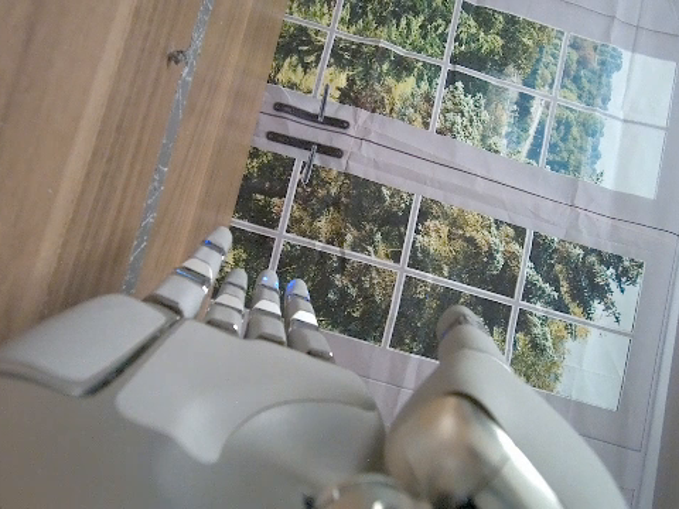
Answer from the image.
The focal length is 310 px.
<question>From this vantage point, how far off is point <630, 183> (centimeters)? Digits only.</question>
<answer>58.7</answer>
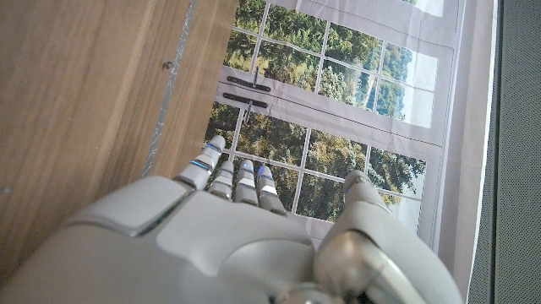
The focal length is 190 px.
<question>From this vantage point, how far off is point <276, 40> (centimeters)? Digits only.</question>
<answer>56.8</answer>
